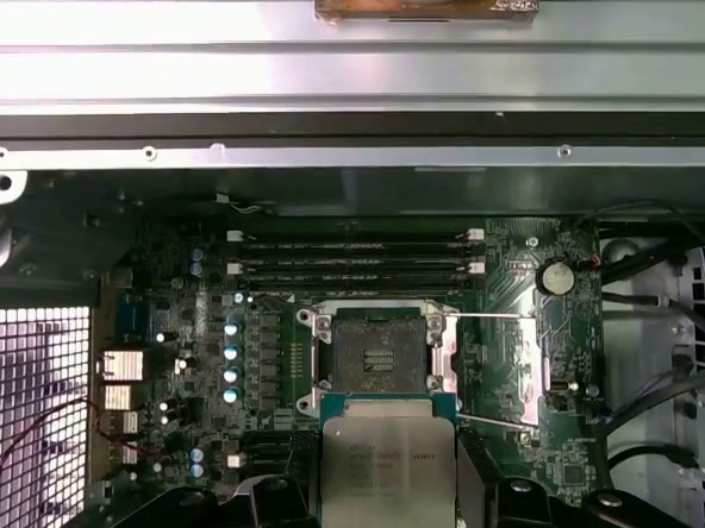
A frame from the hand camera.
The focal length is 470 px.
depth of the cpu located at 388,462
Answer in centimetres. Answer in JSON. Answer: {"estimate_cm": 15.0}
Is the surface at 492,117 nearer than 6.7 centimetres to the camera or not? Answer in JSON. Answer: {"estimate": false}
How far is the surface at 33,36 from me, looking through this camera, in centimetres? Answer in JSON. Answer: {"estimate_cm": 33.2}
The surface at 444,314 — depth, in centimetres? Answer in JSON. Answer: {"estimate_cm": 29.1}
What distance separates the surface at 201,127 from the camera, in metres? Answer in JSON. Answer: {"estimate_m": 0.157}
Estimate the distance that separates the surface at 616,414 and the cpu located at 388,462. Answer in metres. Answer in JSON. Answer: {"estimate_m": 0.180}
